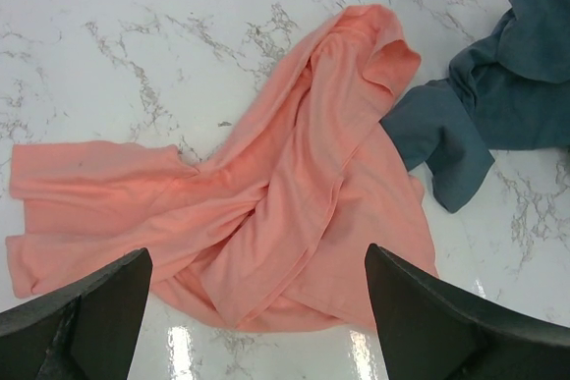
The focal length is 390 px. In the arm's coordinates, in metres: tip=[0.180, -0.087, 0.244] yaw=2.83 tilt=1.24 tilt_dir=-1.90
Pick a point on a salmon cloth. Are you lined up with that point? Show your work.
Salmon cloth: pixel (258, 233)
Going straight down, the gripper lands at: (248, 314)
Error right in the picture ≈ 0.009 m
Error up in the picture ≈ 0.074 m
Picture right, in the arm's axes = (cos(yaw), sin(yaw)) = (cos(2.83), sin(2.83)) = (-0.952, 0.307)
Picture up, in the arm's axes = (-sin(yaw), cos(yaw)) = (-0.307, -0.952)
Move = error right × picture right + error up × picture up = 0.009 × (-0.952, 0.307) + 0.074 × (-0.307, -0.952) = (-0.031, -0.068) m
Goal = tip + move = (0.180, -0.087) + (-0.031, -0.068) = (0.149, -0.155) m
Length of the move = √((-0.031)² + (-0.068)²) = 0.075 m
Lined up (within 0.02 m)? 0.075 ≥ 0.02, so no
